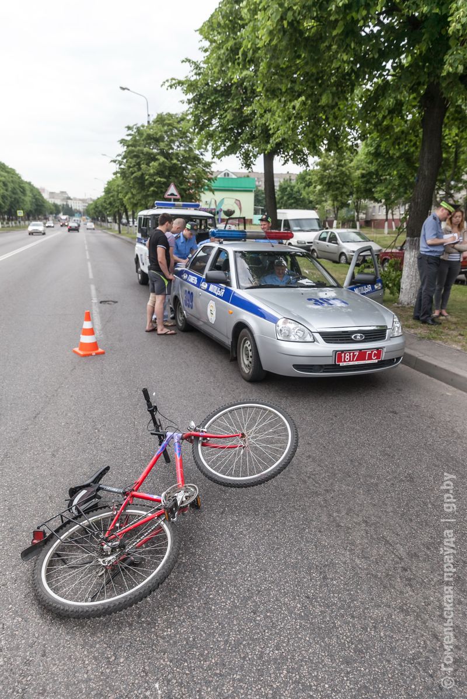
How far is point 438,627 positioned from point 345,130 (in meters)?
10.8

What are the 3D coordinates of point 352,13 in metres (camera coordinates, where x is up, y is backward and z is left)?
(4.32, -5.86, -1.53)

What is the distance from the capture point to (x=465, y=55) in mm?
5754

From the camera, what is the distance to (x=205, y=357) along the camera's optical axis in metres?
6.58

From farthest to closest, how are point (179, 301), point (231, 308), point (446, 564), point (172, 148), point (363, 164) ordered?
point (363, 164) → point (172, 148) → point (179, 301) → point (231, 308) → point (446, 564)

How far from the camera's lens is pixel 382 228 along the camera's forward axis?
190 feet

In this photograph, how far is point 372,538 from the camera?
2.76 metres

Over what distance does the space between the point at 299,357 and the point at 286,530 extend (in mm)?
2222

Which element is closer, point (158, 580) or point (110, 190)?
point (158, 580)

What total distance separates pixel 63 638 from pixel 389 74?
9.00 meters

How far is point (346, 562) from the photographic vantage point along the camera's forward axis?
100 inches

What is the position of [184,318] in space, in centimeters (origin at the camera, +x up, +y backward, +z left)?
(55, -791, 85)

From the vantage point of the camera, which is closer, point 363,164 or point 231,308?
point 231,308

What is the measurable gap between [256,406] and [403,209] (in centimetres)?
6166

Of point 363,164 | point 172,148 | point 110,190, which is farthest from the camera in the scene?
point 110,190

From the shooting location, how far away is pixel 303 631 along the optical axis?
2094 mm

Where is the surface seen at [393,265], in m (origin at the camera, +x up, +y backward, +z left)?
(1.83, -9.92, -3.49)

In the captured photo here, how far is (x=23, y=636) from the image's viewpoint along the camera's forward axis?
6.77 ft

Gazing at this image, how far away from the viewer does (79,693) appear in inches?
71.3

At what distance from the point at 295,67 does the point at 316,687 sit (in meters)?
8.85

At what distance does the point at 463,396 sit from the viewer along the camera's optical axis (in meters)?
5.18

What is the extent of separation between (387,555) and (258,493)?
953 mm

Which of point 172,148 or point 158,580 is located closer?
point 158,580
